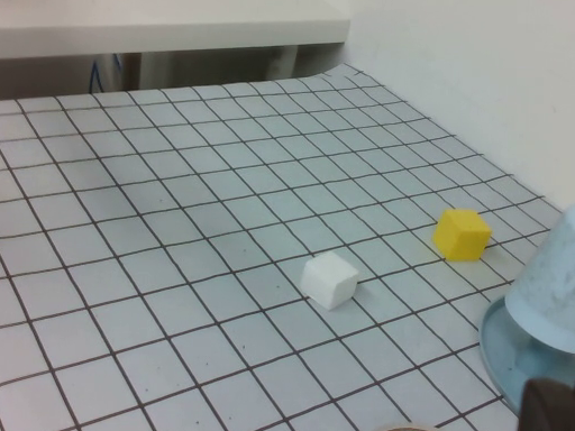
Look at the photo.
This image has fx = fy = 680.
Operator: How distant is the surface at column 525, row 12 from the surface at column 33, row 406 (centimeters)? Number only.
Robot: 65.2
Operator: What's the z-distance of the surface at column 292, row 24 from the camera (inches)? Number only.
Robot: 38.0
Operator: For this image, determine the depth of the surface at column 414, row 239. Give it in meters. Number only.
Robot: 0.651
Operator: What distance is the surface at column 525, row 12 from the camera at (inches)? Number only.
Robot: 30.4
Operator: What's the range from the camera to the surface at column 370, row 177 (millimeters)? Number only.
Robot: 731
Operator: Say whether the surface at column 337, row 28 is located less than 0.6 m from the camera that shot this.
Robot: No.
